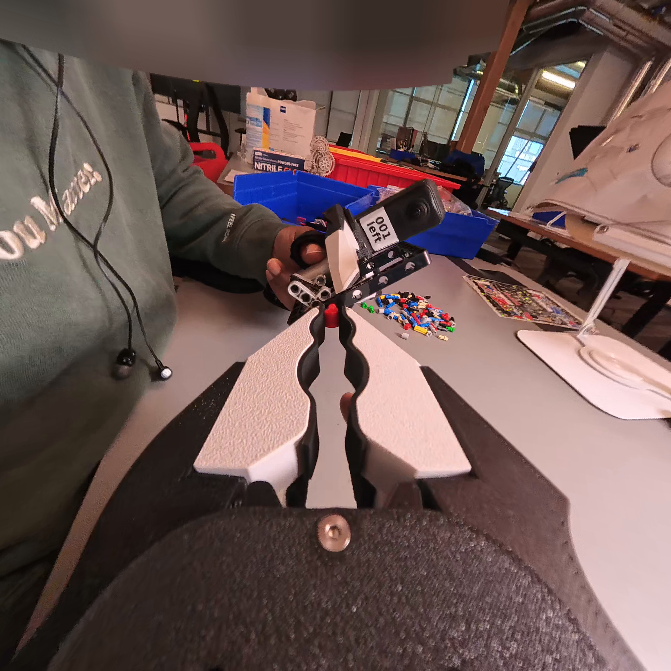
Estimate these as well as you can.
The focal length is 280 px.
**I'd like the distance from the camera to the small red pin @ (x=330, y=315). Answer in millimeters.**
Approximately 144 mm.

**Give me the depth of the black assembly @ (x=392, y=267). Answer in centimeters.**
Approximately 16.0 cm.

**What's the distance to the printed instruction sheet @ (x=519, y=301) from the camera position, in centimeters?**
Approximately 55.9 cm.

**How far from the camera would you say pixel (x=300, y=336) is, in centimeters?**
Approximately 10.9 cm.

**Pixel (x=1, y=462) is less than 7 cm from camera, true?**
Nope.

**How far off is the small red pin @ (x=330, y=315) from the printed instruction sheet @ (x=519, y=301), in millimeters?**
Approximately 558 mm.

